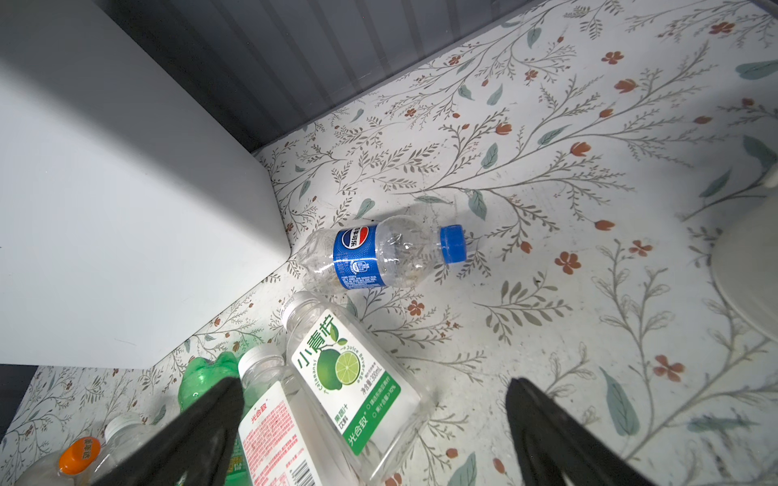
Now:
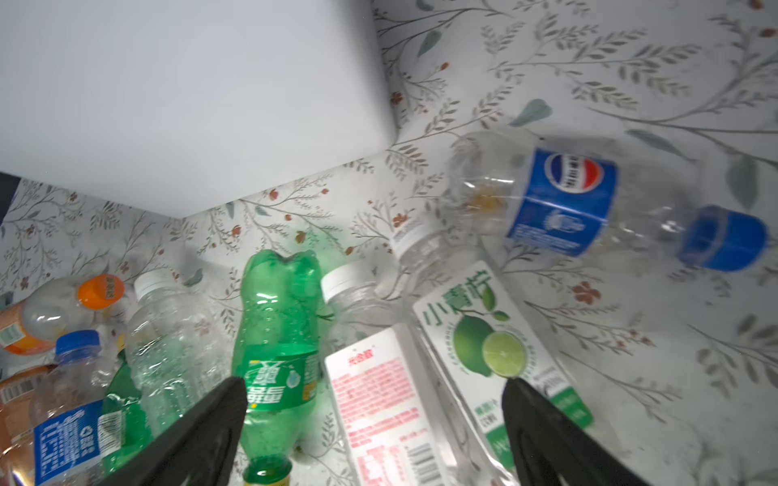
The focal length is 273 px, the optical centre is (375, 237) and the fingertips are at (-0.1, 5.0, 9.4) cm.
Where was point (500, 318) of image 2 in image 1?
[342, 343]
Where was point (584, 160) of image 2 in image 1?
[362, 227]
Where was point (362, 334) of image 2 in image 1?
[260, 394]
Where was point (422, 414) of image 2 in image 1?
[300, 437]
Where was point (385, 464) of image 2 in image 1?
out of view
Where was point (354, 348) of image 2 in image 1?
[254, 408]
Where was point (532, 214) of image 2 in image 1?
[343, 268]
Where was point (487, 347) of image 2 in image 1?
[337, 367]
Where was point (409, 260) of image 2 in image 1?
[289, 328]
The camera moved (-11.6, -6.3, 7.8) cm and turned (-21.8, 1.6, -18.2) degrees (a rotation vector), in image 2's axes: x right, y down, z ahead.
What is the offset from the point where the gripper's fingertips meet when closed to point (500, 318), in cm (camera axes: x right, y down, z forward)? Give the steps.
Same point in image 1: (342, 343)
Lens distortion: small
Corrected for the turn = (342, 343) rotated by (21.8, -1.6, 18.2) degrees = (323, 220)
Disparity in x = 323 - 500 = -177 px
Pixels from centre = 323 - 375 = -52 px
Depth = (focal length * move right - pixels from centre * move ahead) / disparity = (273 * (-11.6) - (-52) * 7.8) / (-177) = (-3166.8 - (-405.6)) / (-177) = -2761.2 / (-177) = 15.6 cm
Right of the camera: about 7.2 cm
Down from the camera: about 4.4 cm
From the fingertips = (right, down, depth) - fingertips = (7.2, 4.4, 15.6) - (-0.1, 5.0, 9.4) = (7.3, -0.6, 6.2) cm
Between the fingers? no
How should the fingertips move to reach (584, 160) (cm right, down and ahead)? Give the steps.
Same point in image 1: (362, 227)
Lens distortion: small
Corrected for the turn = (362, 227) rotated by (21.8, -1.6, 18.2) degrees = (375, 112)
Disparity in x = 375 - 584 = -209 px
Pixels from centre = 375 - 375 = 0 px
Depth = (focal length * move right - pixels from centre * move ahead) / disparity = (273 * (-11.6) - 0 * 7.8) / (-209) = (-3166.8 - 0) / (-209) = -3166.8 / (-209) = 15.2 cm
Right of the camera: about 11.7 cm
Down from the camera: about -4.0 cm
From the fingertips = (right, down, depth) - fingertips = (11.7, -4.0, 15.2) - (-0.1, 5.0, 9.4) = (11.8, -9.0, 5.8) cm
Between the fingers? no
